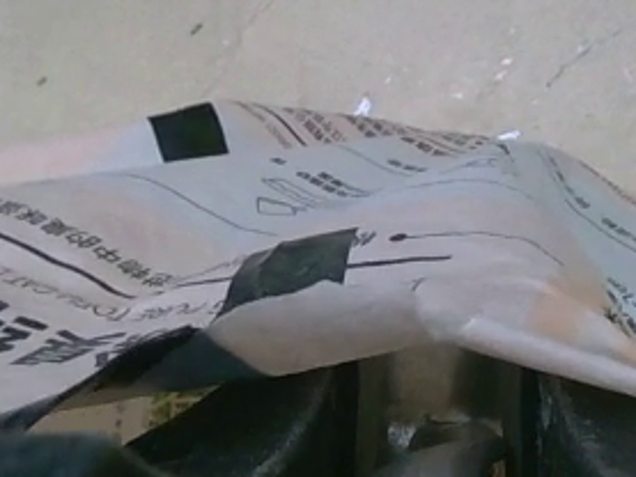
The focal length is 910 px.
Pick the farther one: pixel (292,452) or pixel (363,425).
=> pixel (363,425)
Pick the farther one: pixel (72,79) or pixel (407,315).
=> pixel (72,79)
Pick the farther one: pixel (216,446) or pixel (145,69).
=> pixel (145,69)
